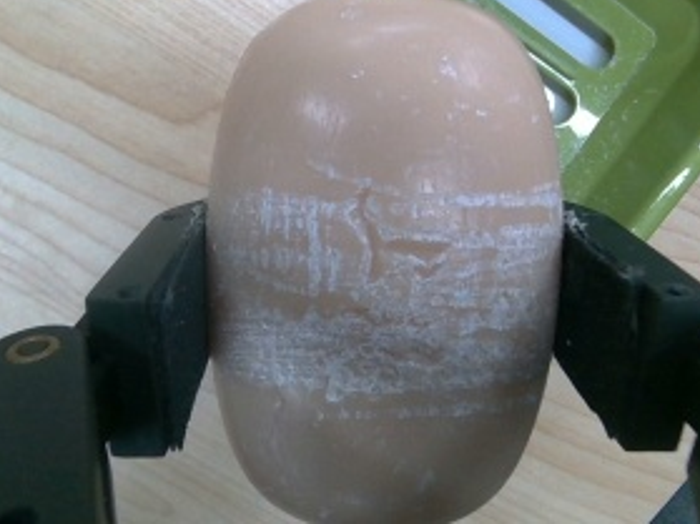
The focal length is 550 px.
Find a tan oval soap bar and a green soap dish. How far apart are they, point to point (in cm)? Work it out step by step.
Tan oval soap bar: at (385, 236), depth ≈ 7.2 cm
Green soap dish: at (653, 3), depth ≈ 14.4 cm
Offset in the image plane ≈ 9.7 cm
Depth offset = 14.4 - 7.2 = 7.2 cm
Distance = √(offset in the image plane² + depth offset²) = √(9.7² + 7.2²) = 12.1 cm
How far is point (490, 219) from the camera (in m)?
0.074
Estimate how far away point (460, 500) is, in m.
0.081
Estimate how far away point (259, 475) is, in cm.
8.3
